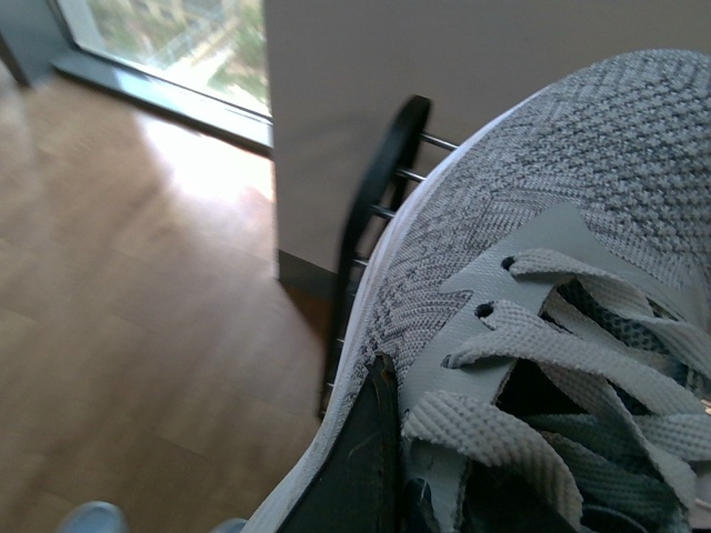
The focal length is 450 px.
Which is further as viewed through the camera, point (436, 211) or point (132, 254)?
point (132, 254)

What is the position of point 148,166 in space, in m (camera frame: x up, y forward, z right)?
(0.250, 1.039, -0.486)

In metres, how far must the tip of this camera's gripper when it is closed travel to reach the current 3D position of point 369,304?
0.020

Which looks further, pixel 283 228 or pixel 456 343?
pixel 283 228

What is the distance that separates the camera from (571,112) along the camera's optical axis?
4.63 inches

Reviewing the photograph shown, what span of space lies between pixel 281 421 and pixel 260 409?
4.2cm

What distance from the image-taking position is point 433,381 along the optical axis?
7.8 cm

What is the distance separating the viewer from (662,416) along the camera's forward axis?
3.05 inches

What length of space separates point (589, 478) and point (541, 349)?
0.095ft

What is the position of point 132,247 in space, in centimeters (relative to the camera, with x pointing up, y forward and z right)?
(5.2, 91.0, -45.8)

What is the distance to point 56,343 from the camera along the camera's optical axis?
30.70 inches

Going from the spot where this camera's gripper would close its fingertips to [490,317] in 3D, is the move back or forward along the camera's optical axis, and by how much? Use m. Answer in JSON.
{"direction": "back", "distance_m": 0.021}

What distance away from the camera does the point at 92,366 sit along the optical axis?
76.5 centimetres

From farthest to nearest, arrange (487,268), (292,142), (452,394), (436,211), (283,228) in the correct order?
(283,228), (292,142), (436,211), (487,268), (452,394)

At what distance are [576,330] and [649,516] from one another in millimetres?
33

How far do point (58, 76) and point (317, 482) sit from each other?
1.489 metres

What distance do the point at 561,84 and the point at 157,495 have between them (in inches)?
30.12

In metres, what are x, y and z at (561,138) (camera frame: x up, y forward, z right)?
(0.035, 0.115, 0.054)

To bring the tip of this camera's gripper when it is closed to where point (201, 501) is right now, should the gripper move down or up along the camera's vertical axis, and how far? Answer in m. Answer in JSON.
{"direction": "down", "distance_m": 0.331}

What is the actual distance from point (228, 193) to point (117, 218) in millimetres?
240

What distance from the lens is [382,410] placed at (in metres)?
0.075

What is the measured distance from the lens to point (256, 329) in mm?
839

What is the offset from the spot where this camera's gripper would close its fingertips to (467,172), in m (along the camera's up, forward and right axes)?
(0.049, 0.021, 0.022)

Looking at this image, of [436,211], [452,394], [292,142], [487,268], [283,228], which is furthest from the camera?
[283,228]

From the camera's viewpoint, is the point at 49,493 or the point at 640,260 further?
the point at 49,493

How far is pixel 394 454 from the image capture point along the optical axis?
0.220ft

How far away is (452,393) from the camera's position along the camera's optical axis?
7.2cm
